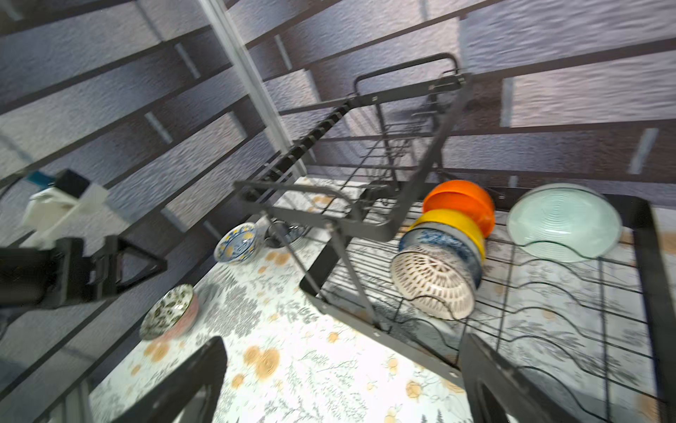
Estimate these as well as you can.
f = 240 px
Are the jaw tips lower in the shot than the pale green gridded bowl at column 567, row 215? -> yes
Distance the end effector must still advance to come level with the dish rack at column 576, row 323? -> 14.1 centimetres
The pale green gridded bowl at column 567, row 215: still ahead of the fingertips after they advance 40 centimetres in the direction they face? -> no
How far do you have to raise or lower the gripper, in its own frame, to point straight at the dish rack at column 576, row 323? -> down 15.2 centimetres
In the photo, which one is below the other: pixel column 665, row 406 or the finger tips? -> pixel column 665, row 406
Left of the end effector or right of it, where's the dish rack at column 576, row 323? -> right
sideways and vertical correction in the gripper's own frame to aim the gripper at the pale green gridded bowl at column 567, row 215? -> right 30.7 centimetres, then down 5.9 centimetres
